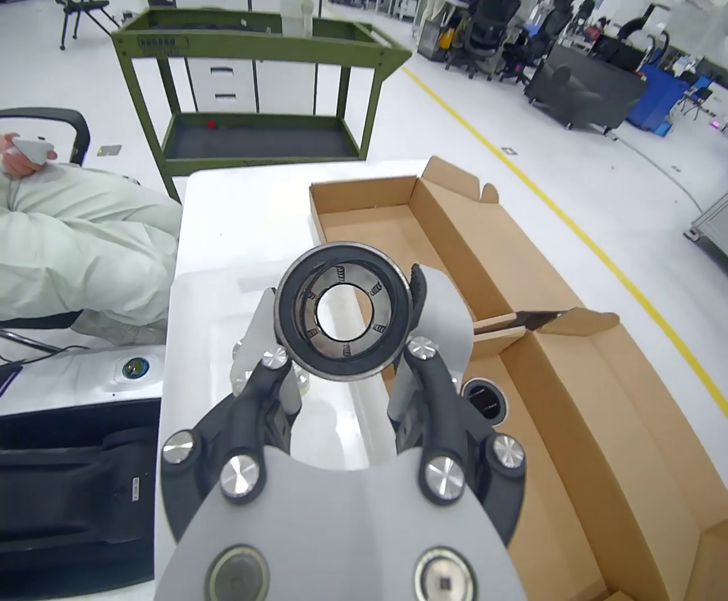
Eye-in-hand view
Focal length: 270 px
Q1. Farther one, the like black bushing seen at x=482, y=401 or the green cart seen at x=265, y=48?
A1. the green cart

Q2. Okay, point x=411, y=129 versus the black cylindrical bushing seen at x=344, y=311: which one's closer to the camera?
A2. the black cylindrical bushing seen at x=344, y=311

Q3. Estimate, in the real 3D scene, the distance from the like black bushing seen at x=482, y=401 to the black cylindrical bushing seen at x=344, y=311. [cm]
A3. 19.3 cm

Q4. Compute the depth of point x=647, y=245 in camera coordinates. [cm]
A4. 179.8 cm

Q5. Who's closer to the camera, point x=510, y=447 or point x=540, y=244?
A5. point x=510, y=447

